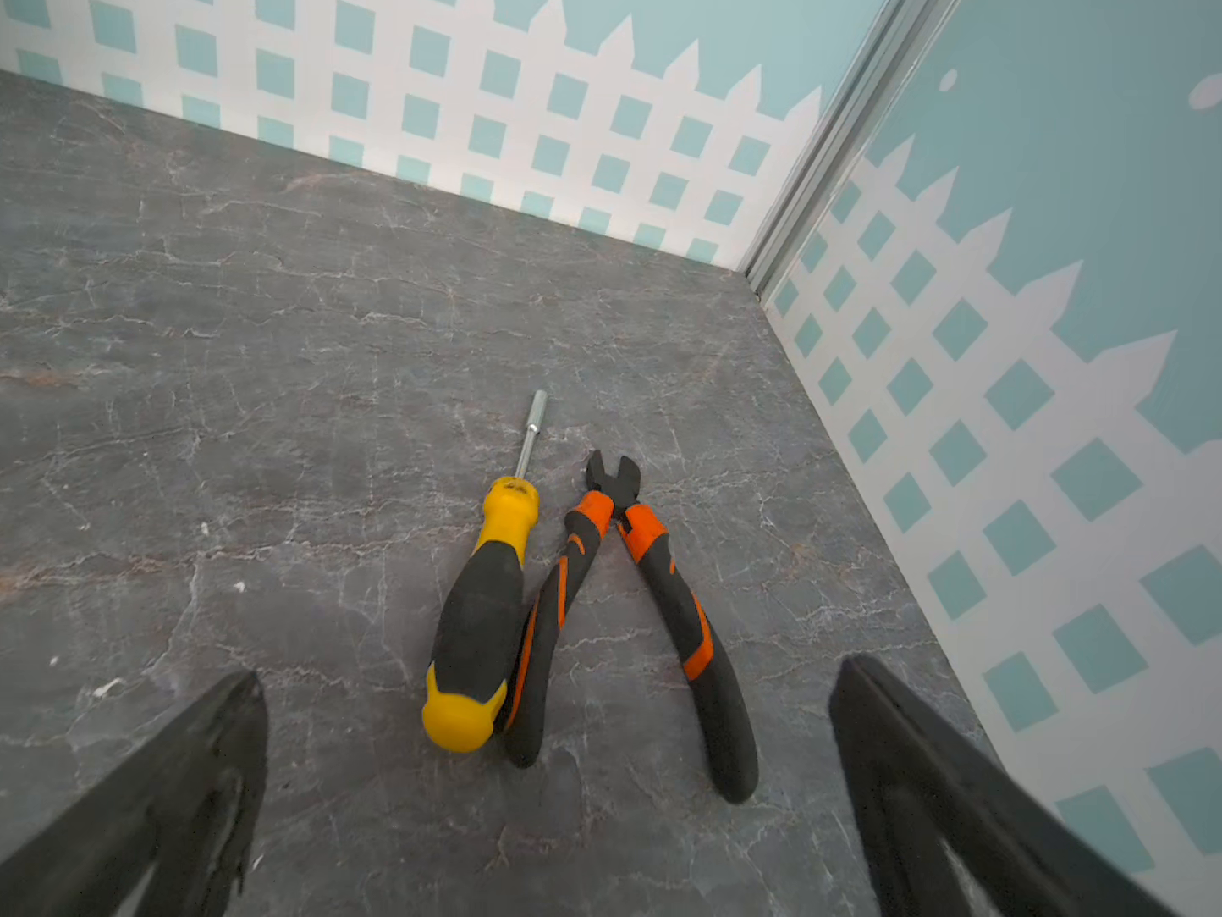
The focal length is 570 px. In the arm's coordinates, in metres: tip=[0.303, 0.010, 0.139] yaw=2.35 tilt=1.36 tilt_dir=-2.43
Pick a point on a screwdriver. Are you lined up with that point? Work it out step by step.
Screwdriver: pixel (484, 604)
Where the gripper would land if it went straight down: (425, 912)
Error right in the picture ≈ 0.003 m
Error up in the picture ≈ 0.079 m
Picture right, in the arm's axes = (cos(yaw), sin(yaw)) = (cos(2.35), sin(2.35)) = (-0.703, 0.711)
Picture up, in the arm's axes = (-sin(yaw), cos(yaw)) = (-0.711, -0.703)
Move = error right × picture right + error up × picture up = 0.003 × (-0.703, 0.711) + 0.079 × (-0.711, -0.703) = (-0.058, -0.053) m
New position = tip + move = (0.303, 0.010) + (-0.058, -0.053) = (0.245, -0.043) m
Distance to move = √((-0.058)² + (-0.053)²) = 0.079 m
Lined up (within 0.02 m)? 0.079 ≥ 0.02, so no
